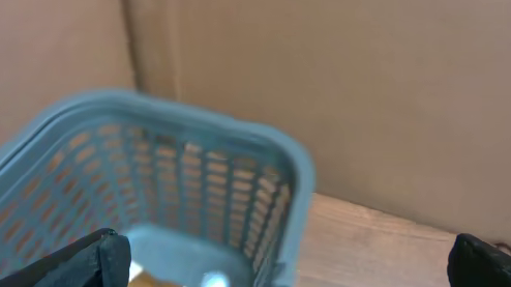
Prompt: Would the basket near (x=144, y=166) remain out ahead of the end effector after it moves 20 cm forward?
a: Yes
b: No
Response: a

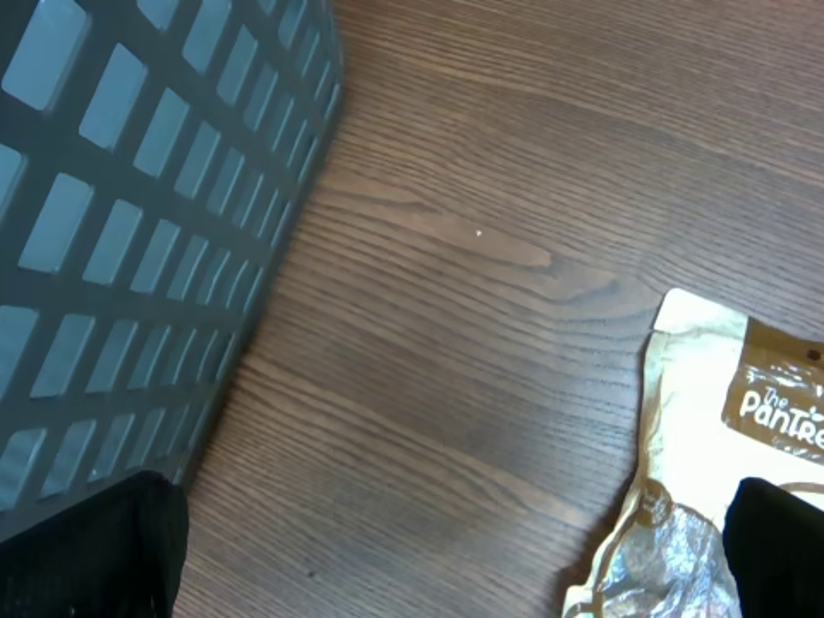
Prompt: Would the tan Pantree snack pouch near (x=780, y=409) remain out ahead of the end effector after it moves 20 cm forward?
a: No
b: Yes
Response: a

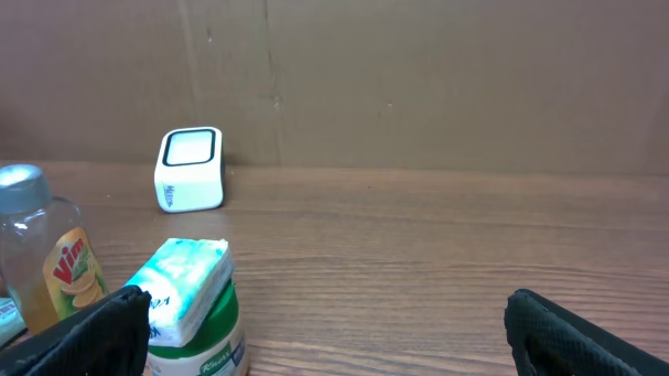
Prompt: Would the bottle near (x=42, y=249) remain out ahead of the end effector after it moves 9.7 cm forward?
a: No
b: Yes
Response: b

